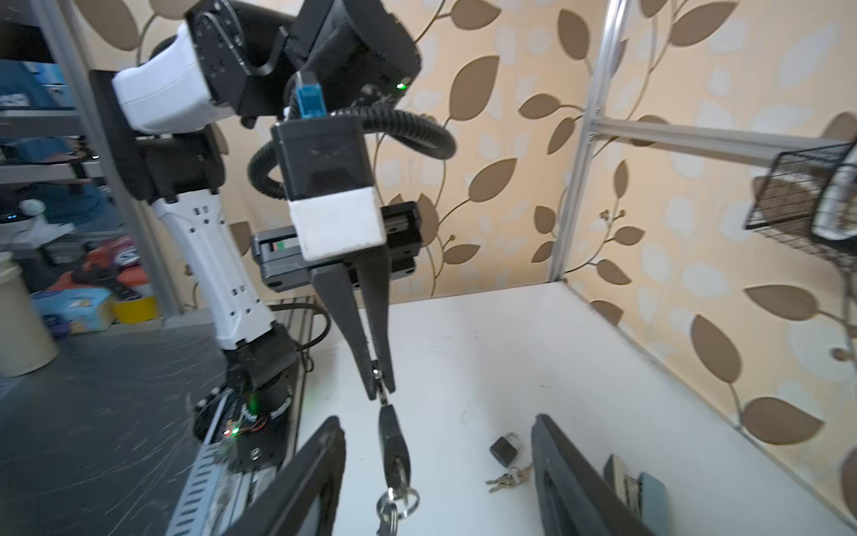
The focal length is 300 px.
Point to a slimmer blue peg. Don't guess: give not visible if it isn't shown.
not visible

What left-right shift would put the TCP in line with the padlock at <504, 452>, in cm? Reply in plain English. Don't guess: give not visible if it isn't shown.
To line the gripper up with the padlock at <504, 452>, it needs to move 9.9 centimeters right.

